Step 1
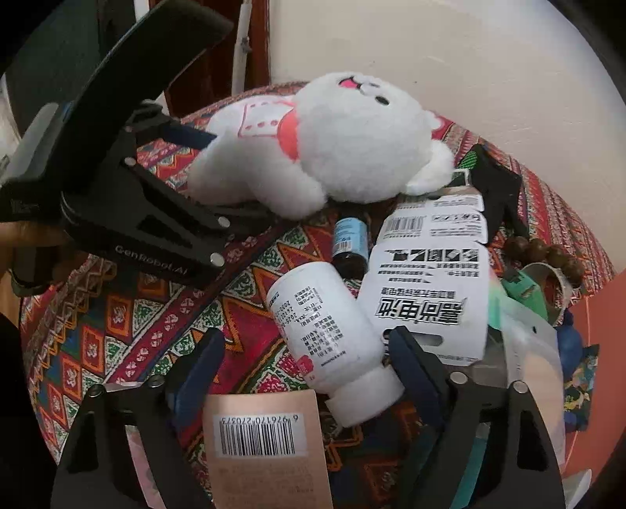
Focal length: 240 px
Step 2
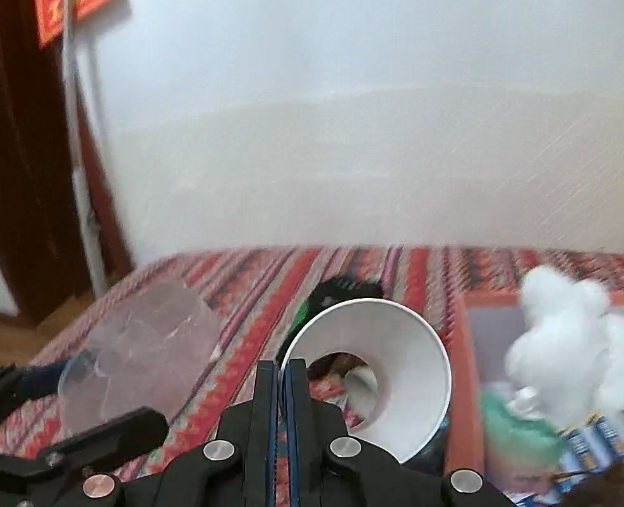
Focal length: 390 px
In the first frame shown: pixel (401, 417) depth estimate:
11.9 cm
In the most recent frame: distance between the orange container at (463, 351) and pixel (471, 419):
7.4 cm
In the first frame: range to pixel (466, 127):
42.5 cm
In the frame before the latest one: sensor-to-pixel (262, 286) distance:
16.5 cm
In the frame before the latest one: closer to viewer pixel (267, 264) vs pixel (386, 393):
pixel (386, 393)
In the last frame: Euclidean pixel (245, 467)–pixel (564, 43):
83.8 cm
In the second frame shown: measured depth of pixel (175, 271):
83.8 cm
